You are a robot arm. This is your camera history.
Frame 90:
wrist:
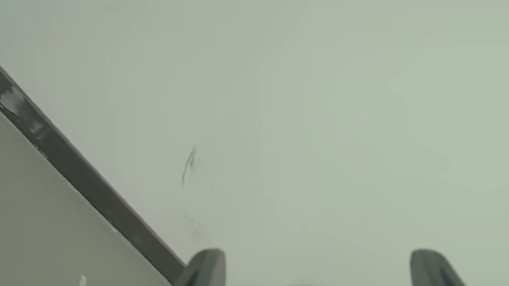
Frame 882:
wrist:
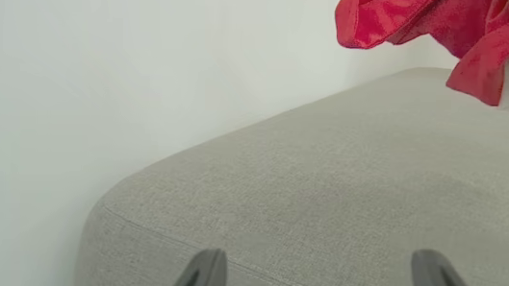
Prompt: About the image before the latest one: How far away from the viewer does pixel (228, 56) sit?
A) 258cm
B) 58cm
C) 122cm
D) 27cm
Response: B

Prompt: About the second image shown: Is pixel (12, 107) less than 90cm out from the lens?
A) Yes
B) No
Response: A

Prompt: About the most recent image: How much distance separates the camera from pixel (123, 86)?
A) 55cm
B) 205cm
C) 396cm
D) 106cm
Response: A

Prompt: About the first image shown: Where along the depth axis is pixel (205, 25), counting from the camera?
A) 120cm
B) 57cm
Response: B

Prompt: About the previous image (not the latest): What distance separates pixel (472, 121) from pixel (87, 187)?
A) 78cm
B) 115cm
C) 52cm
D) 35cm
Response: C

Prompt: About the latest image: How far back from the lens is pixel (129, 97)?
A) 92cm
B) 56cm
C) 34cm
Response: B

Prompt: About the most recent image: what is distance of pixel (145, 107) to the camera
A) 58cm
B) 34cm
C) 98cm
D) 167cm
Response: A

